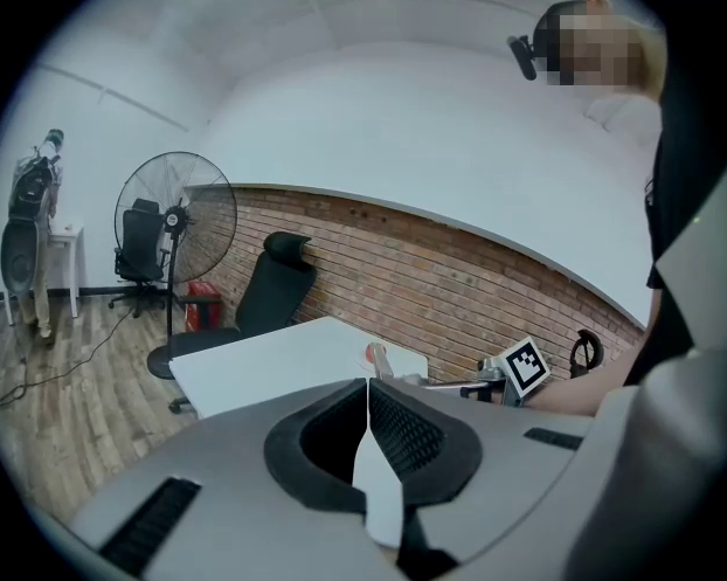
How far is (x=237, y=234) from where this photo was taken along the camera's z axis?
1.27m

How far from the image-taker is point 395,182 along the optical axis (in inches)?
31.29

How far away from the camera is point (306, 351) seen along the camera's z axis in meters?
0.61

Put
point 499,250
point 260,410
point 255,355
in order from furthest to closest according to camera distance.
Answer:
point 499,250 > point 255,355 > point 260,410

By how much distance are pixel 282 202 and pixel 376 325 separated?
107.7 centimetres

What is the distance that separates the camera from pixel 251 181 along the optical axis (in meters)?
1.07

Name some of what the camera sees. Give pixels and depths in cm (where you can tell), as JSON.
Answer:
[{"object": "standing fan", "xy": [175, 218]}, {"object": "black office chair", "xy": [269, 286], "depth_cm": 97.9}]

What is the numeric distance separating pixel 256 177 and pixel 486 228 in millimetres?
1505

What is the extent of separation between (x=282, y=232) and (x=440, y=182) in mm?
938

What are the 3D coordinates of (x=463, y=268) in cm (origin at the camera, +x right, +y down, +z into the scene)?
(51.7, -11.6, 83.9)

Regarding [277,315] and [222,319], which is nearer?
[277,315]

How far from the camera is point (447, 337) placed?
870mm

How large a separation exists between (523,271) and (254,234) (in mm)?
1794

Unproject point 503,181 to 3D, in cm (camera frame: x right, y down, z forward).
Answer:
(68.3, -53.4, 64.7)

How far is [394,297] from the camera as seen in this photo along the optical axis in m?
0.94

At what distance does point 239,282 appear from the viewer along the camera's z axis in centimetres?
126.4

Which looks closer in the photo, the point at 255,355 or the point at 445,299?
the point at 255,355

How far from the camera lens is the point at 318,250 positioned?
1060 millimetres
